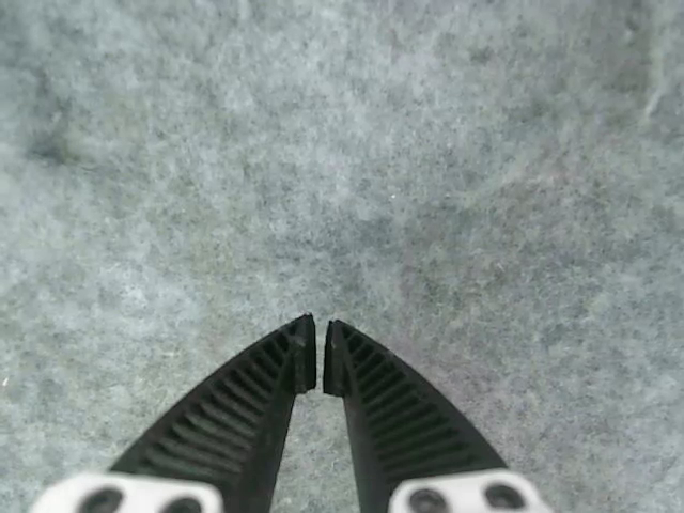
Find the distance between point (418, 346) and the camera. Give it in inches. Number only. 5.7
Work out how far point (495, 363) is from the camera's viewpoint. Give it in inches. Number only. 5.8
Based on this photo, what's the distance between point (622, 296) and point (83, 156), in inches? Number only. 6.2
